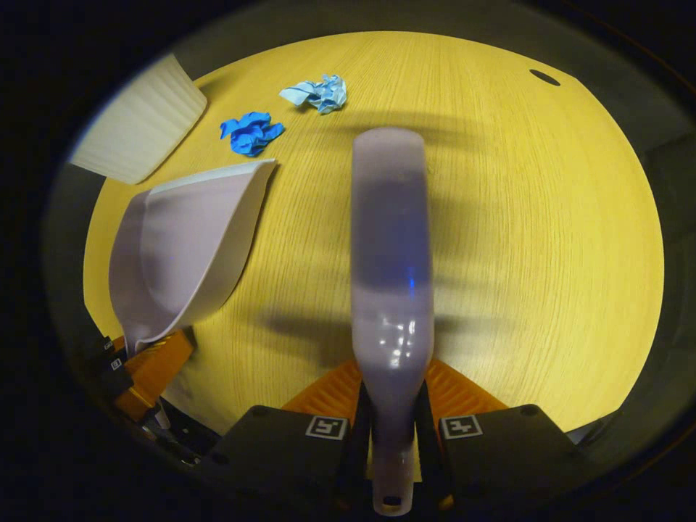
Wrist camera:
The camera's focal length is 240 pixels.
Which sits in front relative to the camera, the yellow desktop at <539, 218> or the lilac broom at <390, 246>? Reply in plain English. Of the yellow desktop at <539, 218> and the lilac broom at <390, 246>, the shallower in depth is the lilac broom.
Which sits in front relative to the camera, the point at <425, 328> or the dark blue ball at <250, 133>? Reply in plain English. Of the point at <425, 328> and the dark blue ball at <250, 133>, the shallower in depth is the point at <425, 328>.
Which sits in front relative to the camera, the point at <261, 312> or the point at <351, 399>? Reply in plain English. Of the point at <261, 312> and the point at <351, 399>, the shallower in depth is the point at <351, 399>.
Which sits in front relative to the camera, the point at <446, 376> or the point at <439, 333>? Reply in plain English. Of the point at <446, 376> and the point at <439, 333>, the shallower in depth is the point at <446, 376>.
